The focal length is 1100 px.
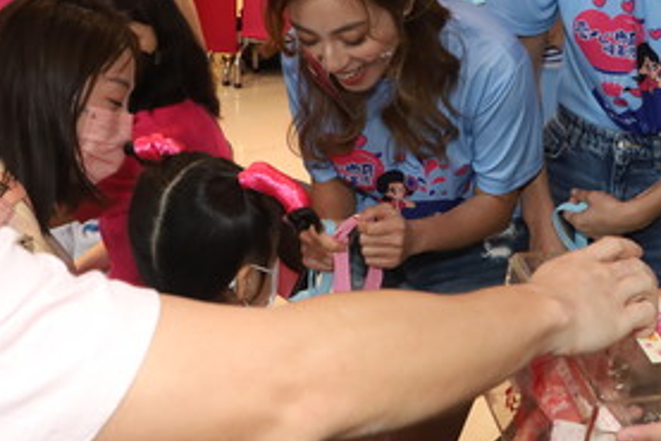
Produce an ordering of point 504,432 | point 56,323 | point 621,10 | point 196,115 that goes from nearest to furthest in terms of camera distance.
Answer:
point 56,323 → point 504,432 → point 621,10 → point 196,115

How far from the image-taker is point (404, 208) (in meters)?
2.12

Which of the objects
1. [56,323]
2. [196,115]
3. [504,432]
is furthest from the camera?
[196,115]

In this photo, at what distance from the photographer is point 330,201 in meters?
2.20

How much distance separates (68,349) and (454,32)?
1359 millimetres

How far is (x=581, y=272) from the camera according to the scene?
1.12 metres

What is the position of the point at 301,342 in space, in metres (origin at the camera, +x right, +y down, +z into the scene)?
(-0.02, 0.09, 0.87)

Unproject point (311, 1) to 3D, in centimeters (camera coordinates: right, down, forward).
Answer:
(-3, -38, 189)

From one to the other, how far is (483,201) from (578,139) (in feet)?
0.94

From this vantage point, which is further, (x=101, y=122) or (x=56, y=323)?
(x=101, y=122)

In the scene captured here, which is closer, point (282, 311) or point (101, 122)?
point (282, 311)

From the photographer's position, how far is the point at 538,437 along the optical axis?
1.23 metres

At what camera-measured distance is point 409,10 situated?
1.92 meters

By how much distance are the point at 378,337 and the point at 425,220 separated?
1.14 metres

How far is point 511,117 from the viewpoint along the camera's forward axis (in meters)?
2.00

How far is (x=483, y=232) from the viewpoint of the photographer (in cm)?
206

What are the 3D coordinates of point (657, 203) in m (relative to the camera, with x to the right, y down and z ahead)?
(0.61, -0.03, 2.02)

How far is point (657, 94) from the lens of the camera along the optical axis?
6.52 ft

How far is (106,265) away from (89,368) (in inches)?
68.2

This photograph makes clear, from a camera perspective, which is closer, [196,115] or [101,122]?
[101,122]

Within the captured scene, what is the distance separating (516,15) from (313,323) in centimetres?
148

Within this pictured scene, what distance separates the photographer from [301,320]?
0.88 meters

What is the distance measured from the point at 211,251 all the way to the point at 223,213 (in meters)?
0.06
